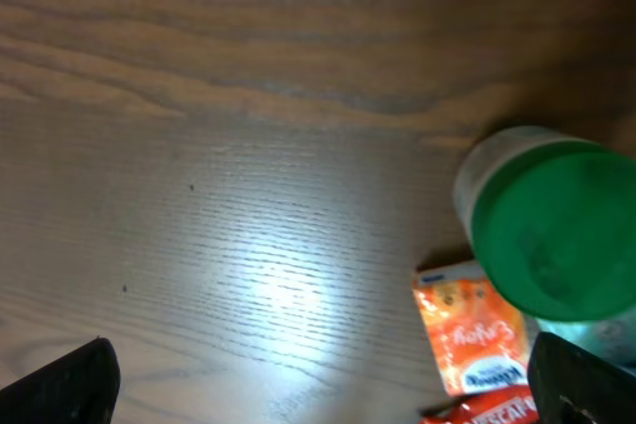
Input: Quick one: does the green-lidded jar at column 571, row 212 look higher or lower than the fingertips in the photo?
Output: Higher.
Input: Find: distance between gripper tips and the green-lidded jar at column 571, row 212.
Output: Roughly 107 millimeters.
